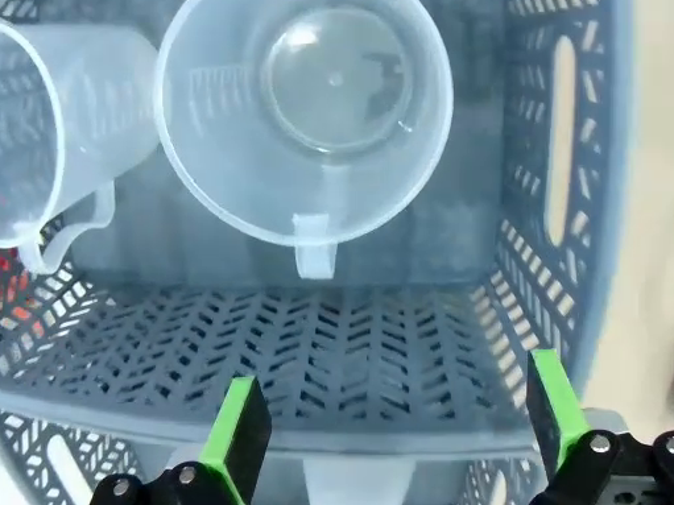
How far does point column 459, row 305 sit from point column 521, row 234? In centimeters, please. ~5.8 cm
How far does point column 198, row 310 sit from point column 132, row 36? In centimeters, please. ~15.8 cm
How far does point column 307, row 293 sit from point column 385, row 118? In centimeters, please. ~11.2 cm
Point column 521, row 234 or point column 198, row 310: which one is farther away from the camera? point column 198, row 310
Guess how far point column 132, row 36 is from the lens. In centimeters, please. ~22.0 cm
Range to point column 385, row 118? In centimeters, please. ~24.4 cm
distance from camera to point column 459, row 305? In centimeters, please. ~26.0 cm
In this picture, how far from the camera is point column 158, row 0? In centimeters, please. ~23.1 cm
